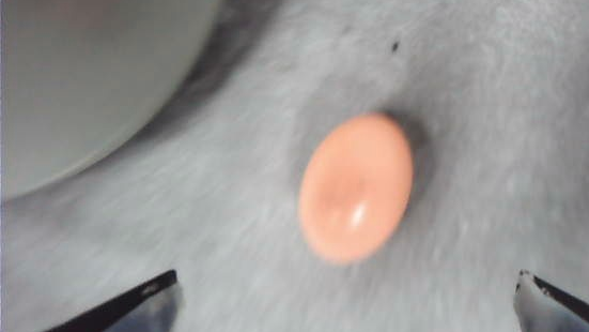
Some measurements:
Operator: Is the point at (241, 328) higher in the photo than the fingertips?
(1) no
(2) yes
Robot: (1)
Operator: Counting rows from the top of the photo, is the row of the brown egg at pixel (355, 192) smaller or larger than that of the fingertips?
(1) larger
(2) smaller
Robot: (2)
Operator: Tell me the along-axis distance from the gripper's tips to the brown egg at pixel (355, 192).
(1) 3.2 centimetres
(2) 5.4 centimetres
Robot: (2)
